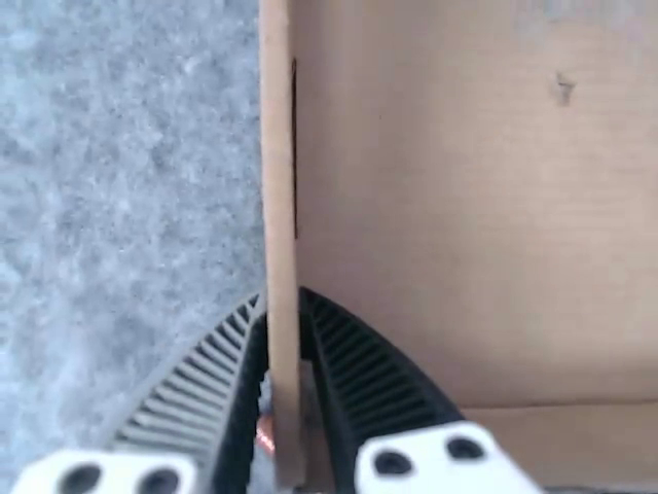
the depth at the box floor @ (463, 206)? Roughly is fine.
6 inches

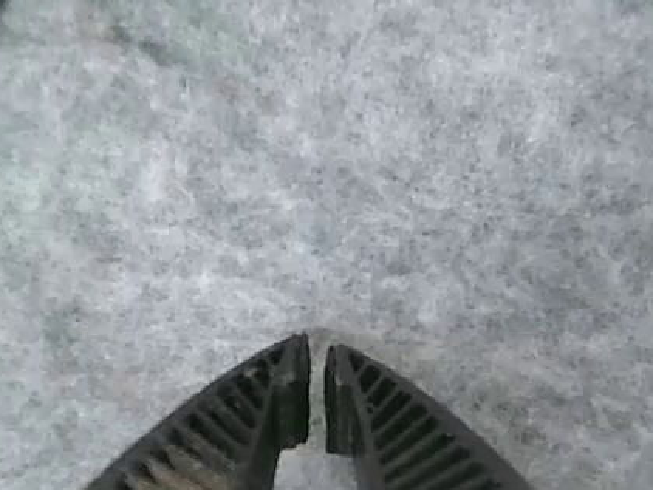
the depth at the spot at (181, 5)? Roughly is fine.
5 inches

